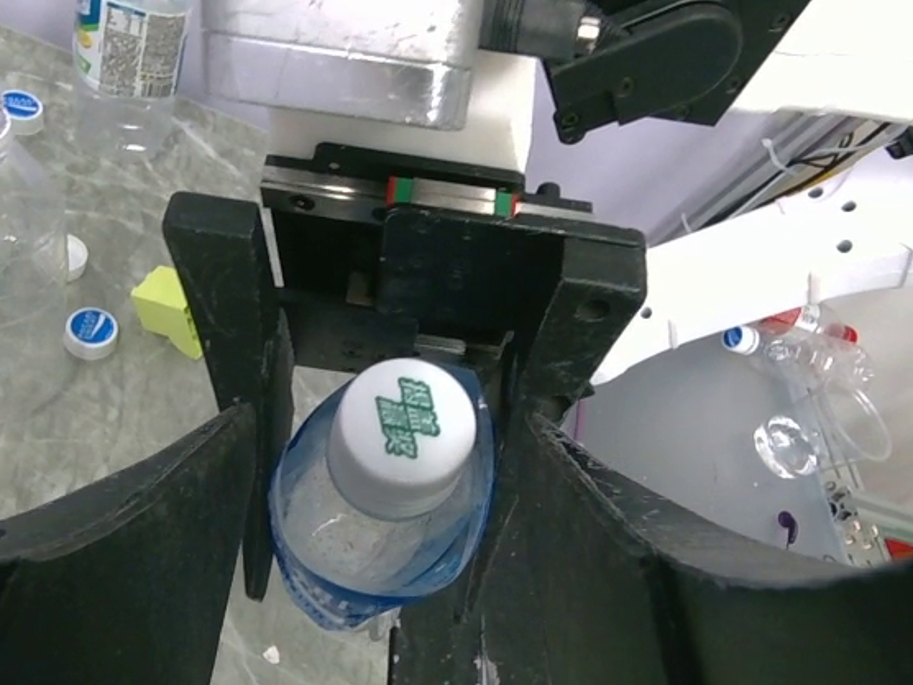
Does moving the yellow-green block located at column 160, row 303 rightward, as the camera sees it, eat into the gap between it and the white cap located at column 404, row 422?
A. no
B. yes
B
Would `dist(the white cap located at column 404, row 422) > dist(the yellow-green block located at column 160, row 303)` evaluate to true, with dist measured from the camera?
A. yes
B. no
B
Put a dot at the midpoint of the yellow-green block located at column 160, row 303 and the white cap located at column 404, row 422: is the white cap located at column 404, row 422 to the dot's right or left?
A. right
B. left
A
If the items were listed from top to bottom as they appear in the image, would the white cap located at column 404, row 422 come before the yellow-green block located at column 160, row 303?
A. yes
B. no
B
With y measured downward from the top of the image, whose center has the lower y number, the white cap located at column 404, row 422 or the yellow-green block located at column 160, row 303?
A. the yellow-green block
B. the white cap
A
